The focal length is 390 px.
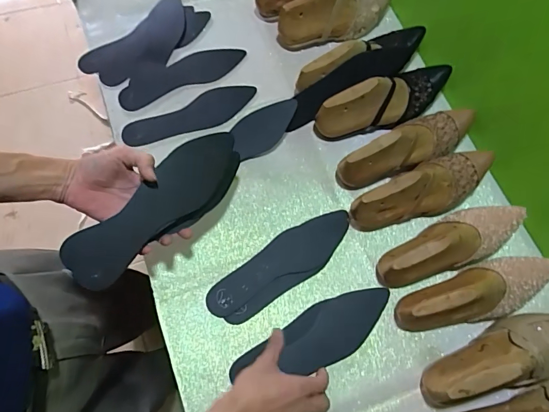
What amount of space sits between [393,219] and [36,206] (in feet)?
4.67

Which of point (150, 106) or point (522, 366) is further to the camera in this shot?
point (150, 106)

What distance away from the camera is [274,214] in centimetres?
67.1

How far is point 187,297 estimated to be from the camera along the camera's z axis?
61.7cm

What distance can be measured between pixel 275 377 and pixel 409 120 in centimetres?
49.2

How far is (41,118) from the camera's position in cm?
168.8

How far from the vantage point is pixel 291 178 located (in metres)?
0.70

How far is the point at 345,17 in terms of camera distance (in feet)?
2.50

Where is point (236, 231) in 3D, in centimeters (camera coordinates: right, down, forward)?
(-6.3, 4.3, 65.8)

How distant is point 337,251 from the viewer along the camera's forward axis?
0.65 metres

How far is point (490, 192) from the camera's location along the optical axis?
0.71 m

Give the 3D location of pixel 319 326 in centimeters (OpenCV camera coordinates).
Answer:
(6.9, 18.6, 60.9)

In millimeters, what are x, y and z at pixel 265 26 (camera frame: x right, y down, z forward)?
(-18, -380, 835)

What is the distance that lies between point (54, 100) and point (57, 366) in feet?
5.02

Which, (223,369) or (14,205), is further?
(14,205)

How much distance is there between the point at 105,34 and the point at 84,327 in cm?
59.5

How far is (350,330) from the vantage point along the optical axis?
612 mm

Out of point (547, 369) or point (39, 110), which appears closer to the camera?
point (547, 369)

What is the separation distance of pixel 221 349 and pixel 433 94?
0.57m

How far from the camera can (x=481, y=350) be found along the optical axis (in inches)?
22.17

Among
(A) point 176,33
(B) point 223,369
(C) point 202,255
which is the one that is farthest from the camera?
(A) point 176,33

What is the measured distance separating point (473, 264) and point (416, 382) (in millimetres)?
208

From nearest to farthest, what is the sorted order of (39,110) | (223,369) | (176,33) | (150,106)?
(223,369) → (150,106) → (176,33) → (39,110)
